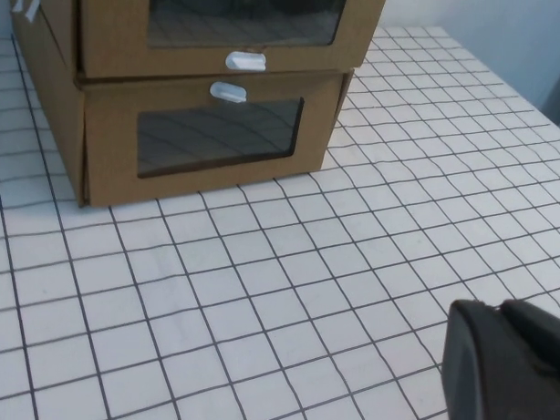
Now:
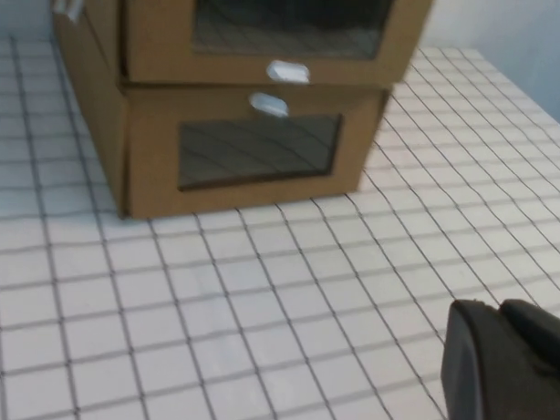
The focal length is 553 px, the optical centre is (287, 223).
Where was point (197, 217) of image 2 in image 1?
[158, 202]
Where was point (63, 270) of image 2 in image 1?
[21, 259]
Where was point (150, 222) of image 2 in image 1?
[110, 209]
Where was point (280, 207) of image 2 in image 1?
[242, 188]
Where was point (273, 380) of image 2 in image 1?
[230, 350]
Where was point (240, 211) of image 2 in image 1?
[202, 195]
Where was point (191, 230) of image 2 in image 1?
[153, 214]
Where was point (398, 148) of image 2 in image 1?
[361, 128]
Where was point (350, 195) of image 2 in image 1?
[313, 174]
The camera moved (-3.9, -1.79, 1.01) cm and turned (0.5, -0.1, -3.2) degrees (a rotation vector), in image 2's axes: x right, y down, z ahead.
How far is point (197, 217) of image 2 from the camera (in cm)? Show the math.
Match in image 1: (158, 202)
Lens distortion: small
With the camera's turn undone = (158, 202) rotated by (-0.5, 0.1, 3.2) degrees = (160, 200)
Disparity in x = 160 - 197 = -37 px
Pixels from centre = 160 - 287 = -127 px
Depth = (focal length * move right - pixels from centre * move ahead) / disparity = (553 * (-3.9) - (-127) * 1.01) / (-37) = (-2156.7 - (-128.27)) / (-37) = -2028.43 / (-37) = 54.8 cm
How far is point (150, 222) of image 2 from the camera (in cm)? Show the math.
Match in image 1: (110, 209)
Lens distortion: small
With the camera's turn undone = (110, 209) rotated by (-0.5, 0.1, 3.2) degrees = (112, 204)
Disparity in x = 112 - 150 = -38 px
Pixels from centre = 112 - 287 = -175 px
Depth = (focal length * move right - pixels from centre * move ahead) / disparity = (553 * (-3.9) - (-175) * 1.01) / (-38) = (-2156.7 - (-176.75)) / (-38) = -1979.95 / (-38) = 52.1 cm
